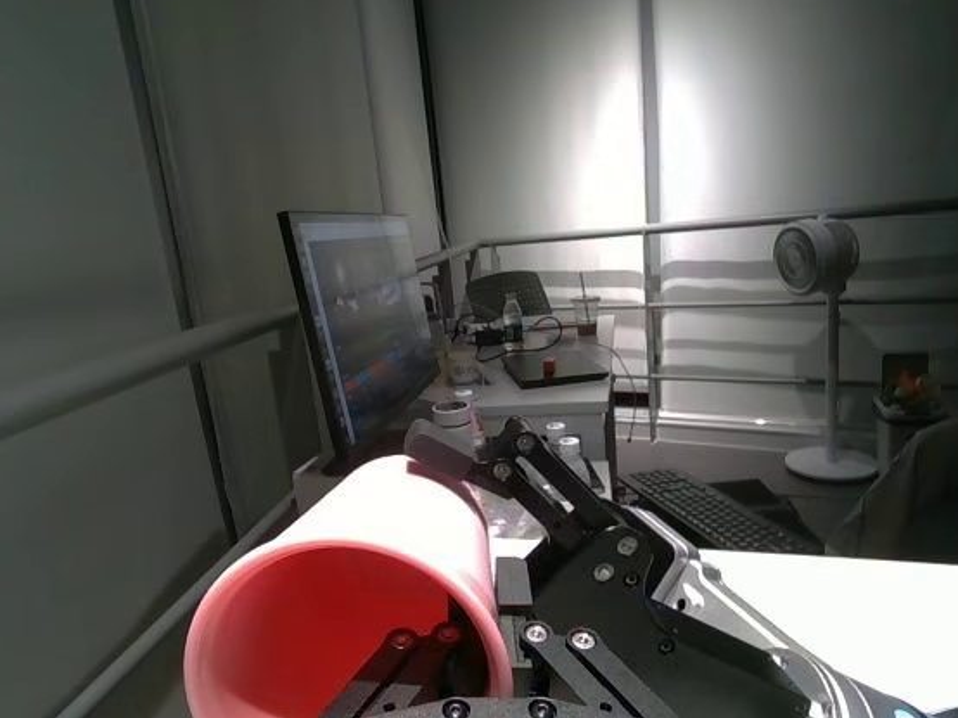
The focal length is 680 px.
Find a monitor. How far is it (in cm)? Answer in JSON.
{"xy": [355, 274], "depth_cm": 110.9}
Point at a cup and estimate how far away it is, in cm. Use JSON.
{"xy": [389, 547], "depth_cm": 11.3}
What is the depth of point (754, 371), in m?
2.90
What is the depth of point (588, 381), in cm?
157.2
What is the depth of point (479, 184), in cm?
309.8
